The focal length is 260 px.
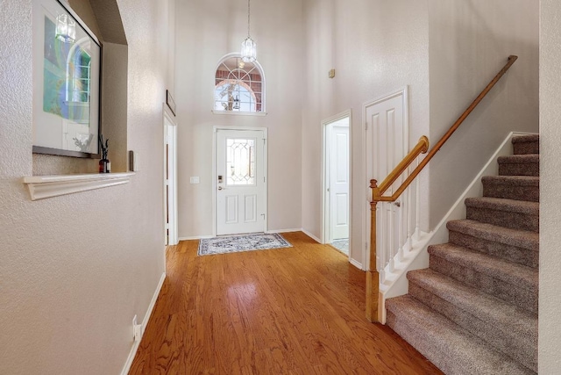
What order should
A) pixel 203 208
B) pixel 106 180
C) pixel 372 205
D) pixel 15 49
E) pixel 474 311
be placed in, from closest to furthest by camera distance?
pixel 15 49
pixel 106 180
pixel 474 311
pixel 372 205
pixel 203 208

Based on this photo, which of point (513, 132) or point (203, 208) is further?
point (203, 208)

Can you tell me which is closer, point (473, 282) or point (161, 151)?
point (473, 282)

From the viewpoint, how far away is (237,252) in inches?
155

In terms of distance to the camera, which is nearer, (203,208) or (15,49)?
(15,49)

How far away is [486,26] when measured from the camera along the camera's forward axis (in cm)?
246

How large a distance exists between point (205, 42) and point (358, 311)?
4793mm

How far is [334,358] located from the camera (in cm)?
172

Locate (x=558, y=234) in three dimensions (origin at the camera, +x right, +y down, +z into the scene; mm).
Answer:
(1109, 185, 1034)

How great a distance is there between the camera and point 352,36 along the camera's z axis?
11.2 feet

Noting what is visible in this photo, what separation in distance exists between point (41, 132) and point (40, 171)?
0.15 metres

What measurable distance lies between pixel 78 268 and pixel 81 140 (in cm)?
63

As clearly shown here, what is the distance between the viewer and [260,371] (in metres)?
1.62

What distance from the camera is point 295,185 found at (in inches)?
205

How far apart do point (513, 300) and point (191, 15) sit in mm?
5583

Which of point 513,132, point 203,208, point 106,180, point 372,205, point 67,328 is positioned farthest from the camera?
point 203,208

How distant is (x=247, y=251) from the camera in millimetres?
3986

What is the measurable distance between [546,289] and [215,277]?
9.18 ft

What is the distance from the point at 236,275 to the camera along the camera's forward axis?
3098mm

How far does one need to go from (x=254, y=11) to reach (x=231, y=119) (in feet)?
6.82

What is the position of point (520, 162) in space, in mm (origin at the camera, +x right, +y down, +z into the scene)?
(2148, -228, 2326)

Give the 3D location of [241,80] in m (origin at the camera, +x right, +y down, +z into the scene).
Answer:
(-0.75, -2.05, 4.98)

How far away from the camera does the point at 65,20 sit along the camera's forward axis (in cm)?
108
